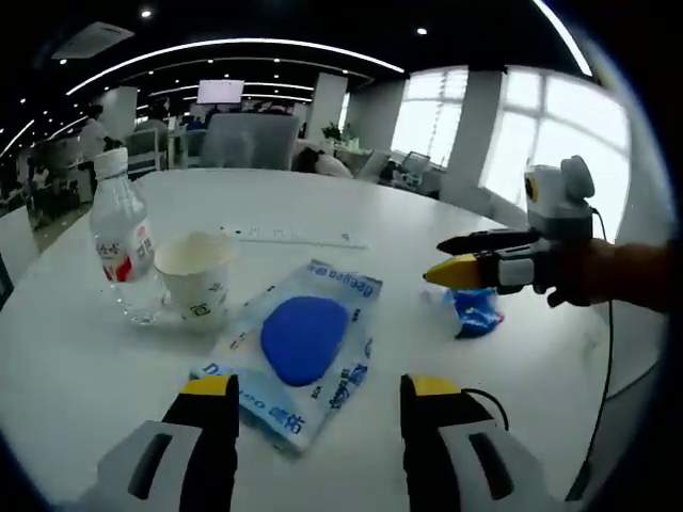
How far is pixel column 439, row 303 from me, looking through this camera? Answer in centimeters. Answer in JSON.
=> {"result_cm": 28.9}
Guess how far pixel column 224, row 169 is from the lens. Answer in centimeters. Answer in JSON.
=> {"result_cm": 71.2}
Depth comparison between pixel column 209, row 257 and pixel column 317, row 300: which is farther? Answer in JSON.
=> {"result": "pixel column 317, row 300"}
